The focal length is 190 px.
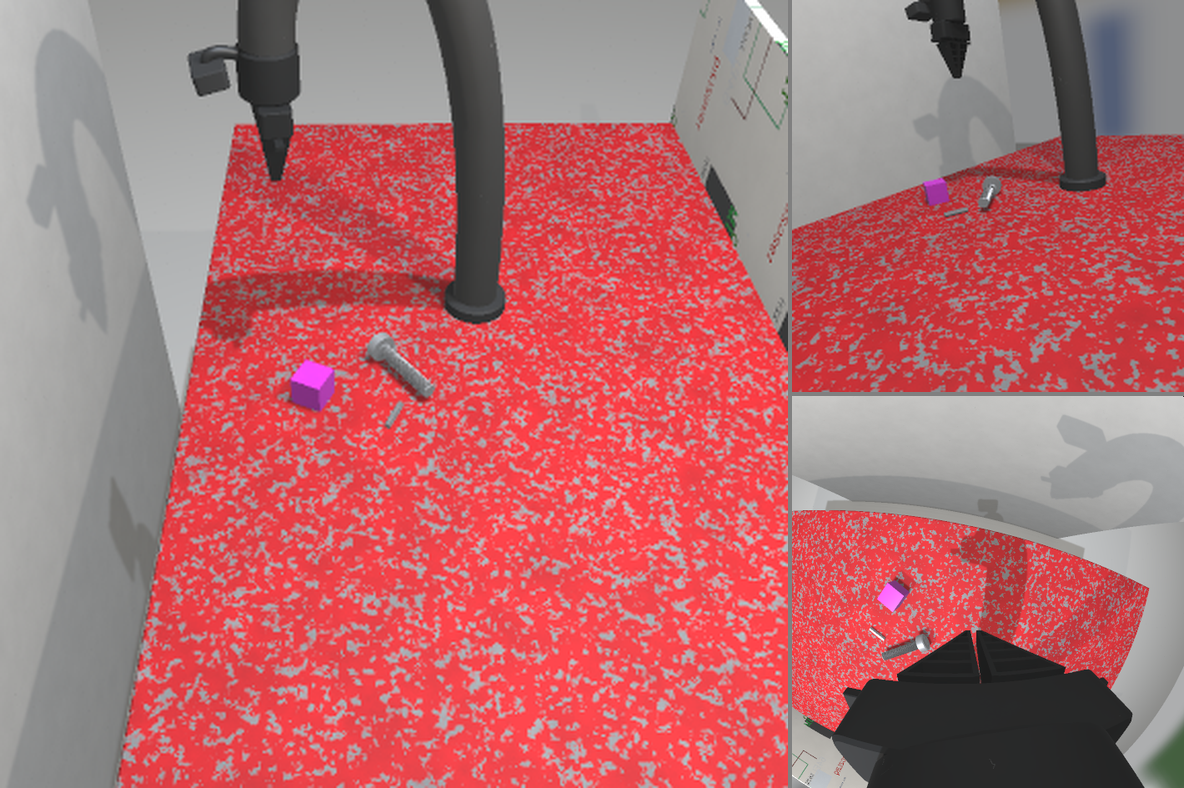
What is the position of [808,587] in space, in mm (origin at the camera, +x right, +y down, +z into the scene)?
(-463, -14, 319)

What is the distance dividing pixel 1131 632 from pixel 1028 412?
2.073ft

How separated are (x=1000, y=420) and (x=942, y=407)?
0.375 ft

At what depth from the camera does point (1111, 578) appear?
422 millimetres

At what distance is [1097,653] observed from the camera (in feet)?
1.501

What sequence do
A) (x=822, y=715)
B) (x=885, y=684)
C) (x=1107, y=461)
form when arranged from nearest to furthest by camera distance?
(x=885, y=684) → (x=1107, y=461) → (x=822, y=715)

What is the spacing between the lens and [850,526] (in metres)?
0.316

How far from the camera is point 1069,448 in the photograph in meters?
0.291

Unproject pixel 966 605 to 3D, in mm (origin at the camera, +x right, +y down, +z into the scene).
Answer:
(-44, 29, 382)

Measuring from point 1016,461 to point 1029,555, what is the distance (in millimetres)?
270

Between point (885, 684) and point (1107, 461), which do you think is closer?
point (885, 684)

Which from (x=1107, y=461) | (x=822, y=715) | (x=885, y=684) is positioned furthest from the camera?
(x=822, y=715)

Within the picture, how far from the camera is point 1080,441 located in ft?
0.842

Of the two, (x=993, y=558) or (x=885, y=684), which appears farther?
(x=993, y=558)

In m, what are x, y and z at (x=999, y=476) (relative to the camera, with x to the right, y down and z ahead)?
(0.048, -0.371, 0.521)

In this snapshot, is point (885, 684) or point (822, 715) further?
point (822, 715)

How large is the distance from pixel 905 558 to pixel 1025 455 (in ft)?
1.251

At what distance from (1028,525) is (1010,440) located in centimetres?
76.6

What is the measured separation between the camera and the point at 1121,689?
1636mm

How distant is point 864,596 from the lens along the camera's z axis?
0.349 meters

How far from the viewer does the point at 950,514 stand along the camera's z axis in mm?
1091

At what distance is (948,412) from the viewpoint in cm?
24.0

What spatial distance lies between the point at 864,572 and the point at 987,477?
0.483 meters
